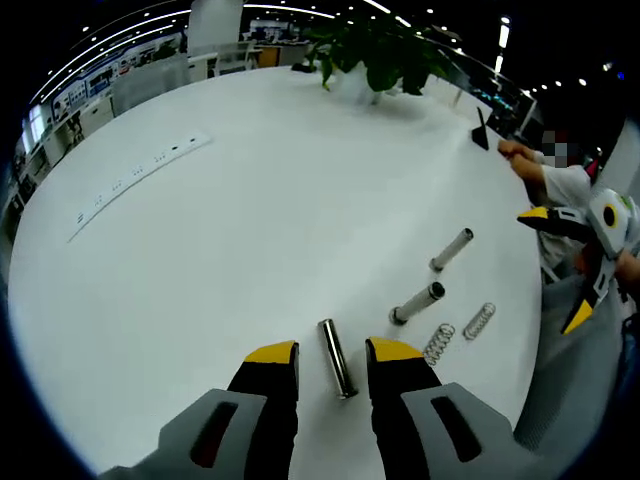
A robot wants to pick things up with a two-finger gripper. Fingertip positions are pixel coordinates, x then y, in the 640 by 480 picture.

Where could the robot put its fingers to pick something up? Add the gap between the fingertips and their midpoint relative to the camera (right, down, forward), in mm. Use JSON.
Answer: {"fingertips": [[313, 362], [356, 353]], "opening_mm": 32, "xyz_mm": [5, 84, 137]}

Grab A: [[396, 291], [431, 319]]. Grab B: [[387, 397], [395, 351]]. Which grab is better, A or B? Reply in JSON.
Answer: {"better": "A", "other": "misses"}

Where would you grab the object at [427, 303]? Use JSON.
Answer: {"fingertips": [[403, 332], [423, 282]]}

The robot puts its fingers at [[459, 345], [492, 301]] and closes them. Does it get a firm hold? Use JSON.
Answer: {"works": true}

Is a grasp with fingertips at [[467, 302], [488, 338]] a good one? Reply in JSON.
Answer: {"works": true}

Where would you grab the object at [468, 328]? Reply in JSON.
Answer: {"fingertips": [[469, 308], [486, 334]]}

